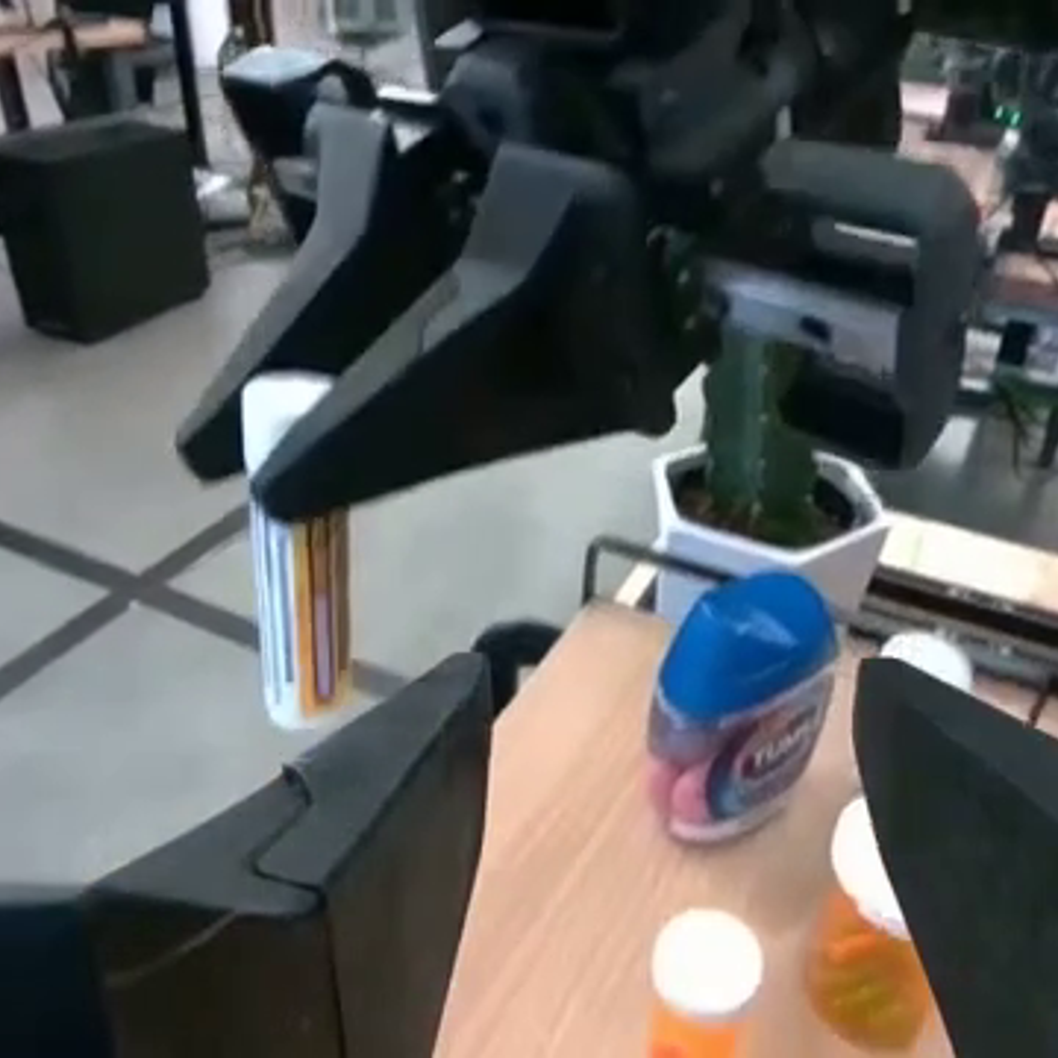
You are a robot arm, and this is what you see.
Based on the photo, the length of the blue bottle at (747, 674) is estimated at 9.8 cm.
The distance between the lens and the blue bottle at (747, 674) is 30.4 cm.
